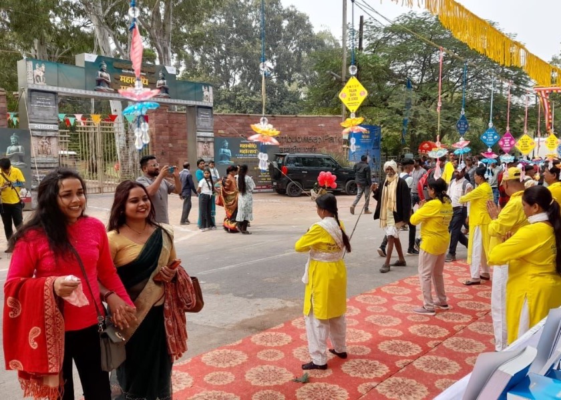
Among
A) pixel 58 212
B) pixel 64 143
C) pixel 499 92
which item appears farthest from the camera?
pixel 499 92

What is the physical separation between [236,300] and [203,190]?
17.9 ft

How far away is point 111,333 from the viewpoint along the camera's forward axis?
236cm

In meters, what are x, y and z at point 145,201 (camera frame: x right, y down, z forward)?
(-0.78, 0.01, 2.80)

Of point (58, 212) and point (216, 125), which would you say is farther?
point (216, 125)

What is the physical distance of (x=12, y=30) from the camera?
22.7 metres

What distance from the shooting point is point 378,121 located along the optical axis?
25.2m

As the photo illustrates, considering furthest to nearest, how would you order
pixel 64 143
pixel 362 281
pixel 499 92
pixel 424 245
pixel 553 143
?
pixel 499 92
pixel 64 143
pixel 553 143
pixel 362 281
pixel 424 245

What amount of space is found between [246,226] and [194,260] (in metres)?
2.81

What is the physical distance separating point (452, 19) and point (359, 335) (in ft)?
10.3

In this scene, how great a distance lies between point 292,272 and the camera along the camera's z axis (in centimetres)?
691

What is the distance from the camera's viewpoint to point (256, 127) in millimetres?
5578

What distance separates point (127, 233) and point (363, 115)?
25480mm

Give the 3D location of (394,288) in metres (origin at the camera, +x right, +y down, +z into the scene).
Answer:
(1.43, 1.11, 6.04)

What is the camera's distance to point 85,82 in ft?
47.9

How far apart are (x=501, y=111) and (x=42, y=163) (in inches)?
862

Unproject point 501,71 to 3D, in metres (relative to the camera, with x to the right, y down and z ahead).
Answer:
(11.24, -6.56, 24.44)

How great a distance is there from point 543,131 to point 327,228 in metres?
34.2

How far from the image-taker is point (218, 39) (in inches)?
1581

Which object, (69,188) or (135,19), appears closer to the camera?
(69,188)

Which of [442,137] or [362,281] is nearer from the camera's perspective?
[362,281]

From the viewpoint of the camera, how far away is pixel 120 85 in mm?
15492

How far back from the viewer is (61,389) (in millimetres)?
2328
